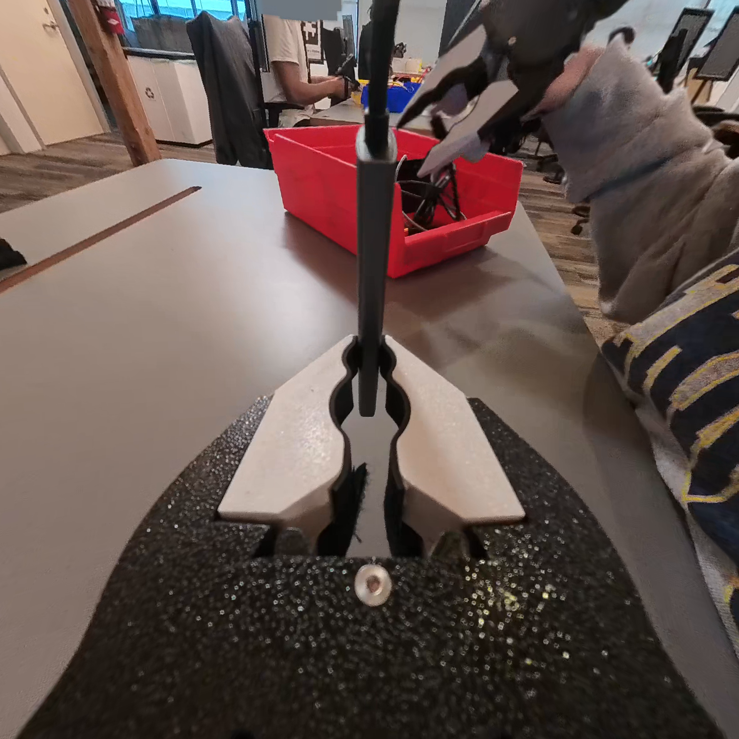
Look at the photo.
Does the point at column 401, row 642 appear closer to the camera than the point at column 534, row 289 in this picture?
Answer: Yes.
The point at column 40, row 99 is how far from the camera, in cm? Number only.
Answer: 310.7
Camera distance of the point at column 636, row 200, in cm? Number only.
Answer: 30.1
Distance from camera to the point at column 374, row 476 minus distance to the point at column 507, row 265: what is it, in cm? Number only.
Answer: -21.6
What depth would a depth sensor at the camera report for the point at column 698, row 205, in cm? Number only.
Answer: 27.7
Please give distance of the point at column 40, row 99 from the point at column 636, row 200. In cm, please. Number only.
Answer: 519.8
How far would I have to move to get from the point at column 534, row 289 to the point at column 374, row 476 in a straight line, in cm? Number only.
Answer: 30.9
